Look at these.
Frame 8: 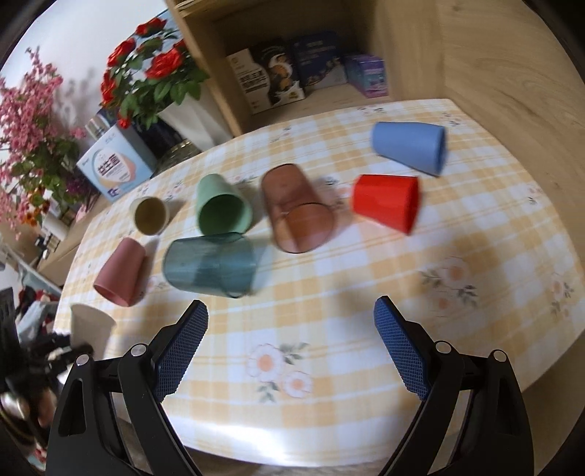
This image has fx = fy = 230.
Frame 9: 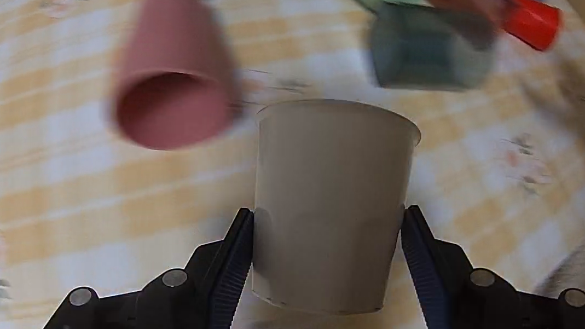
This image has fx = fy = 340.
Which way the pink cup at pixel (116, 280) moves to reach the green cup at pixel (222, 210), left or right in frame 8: right.
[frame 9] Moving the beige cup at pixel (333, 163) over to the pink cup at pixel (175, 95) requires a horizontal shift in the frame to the left.
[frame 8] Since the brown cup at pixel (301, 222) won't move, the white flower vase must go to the right in the image to meet it.
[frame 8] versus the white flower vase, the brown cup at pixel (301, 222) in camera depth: closer
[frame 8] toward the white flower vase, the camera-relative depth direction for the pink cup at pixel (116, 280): farther
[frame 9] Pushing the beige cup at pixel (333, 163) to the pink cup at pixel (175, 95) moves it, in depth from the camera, farther
